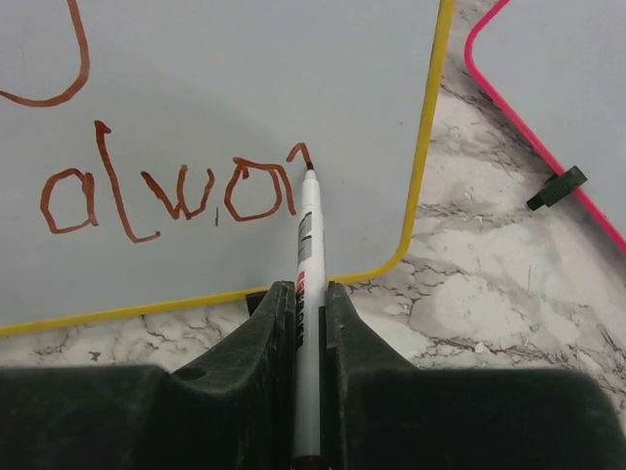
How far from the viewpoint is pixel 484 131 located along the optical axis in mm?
326

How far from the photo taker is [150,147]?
17.7cm

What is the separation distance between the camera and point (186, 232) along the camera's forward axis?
0.671 feet

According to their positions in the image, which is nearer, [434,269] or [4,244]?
[4,244]

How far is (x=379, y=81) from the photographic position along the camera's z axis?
7.00 inches

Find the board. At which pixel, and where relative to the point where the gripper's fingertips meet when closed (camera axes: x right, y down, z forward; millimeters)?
(204, 58), offset (-41, -86, 11)

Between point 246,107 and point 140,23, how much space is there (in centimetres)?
4.7

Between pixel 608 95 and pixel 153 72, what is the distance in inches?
11.03

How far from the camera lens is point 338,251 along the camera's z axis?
0.751 feet

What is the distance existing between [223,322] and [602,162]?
0.27m

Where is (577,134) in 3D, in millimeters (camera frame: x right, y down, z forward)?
(183, -69, 285)

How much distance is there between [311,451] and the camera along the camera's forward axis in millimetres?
94

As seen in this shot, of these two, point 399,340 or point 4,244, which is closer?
point 4,244

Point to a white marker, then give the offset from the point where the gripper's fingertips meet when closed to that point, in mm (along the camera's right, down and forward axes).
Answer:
(305, 255), offset (-3, -13, 6)

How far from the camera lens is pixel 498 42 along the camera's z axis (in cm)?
30.3

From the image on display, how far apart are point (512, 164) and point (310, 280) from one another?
243mm

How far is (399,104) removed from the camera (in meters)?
0.18

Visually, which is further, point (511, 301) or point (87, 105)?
point (511, 301)

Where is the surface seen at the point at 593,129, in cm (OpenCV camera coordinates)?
(19.1, -7.2, 27.9)
